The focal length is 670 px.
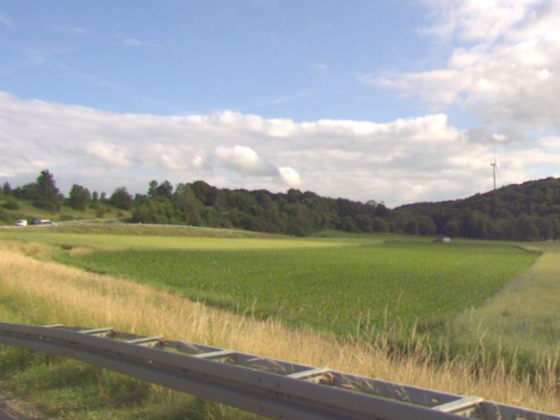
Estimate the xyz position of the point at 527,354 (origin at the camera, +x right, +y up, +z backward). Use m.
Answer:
(7.94, -4.52, -20.53)

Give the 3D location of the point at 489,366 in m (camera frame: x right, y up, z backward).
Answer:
(6.66, -4.87, -20.55)

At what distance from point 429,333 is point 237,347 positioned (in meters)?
16.5

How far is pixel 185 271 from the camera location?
6959cm

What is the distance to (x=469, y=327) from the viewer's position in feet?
91.6

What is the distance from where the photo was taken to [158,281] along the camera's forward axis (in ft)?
180

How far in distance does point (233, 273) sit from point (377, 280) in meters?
15.2

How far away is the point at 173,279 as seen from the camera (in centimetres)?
5884

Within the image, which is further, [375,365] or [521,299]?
[521,299]

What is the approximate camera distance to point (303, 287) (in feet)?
174

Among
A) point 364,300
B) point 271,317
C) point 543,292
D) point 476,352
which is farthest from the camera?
point 543,292

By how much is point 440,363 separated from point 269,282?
38.3 m

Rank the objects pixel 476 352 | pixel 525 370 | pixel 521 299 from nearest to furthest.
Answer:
pixel 525 370
pixel 476 352
pixel 521 299

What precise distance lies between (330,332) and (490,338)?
8.11 metres

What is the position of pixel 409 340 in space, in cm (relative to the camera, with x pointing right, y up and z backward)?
(471, -465, -2412)

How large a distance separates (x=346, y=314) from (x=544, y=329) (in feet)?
38.5

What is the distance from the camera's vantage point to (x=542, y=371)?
1967 cm

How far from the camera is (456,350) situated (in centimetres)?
2199

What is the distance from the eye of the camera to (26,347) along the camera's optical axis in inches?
350

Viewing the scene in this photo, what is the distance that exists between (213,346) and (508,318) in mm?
23953

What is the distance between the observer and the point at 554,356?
2083 centimetres

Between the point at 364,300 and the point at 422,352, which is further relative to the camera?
the point at 364,300

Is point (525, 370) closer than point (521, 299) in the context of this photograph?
Yes
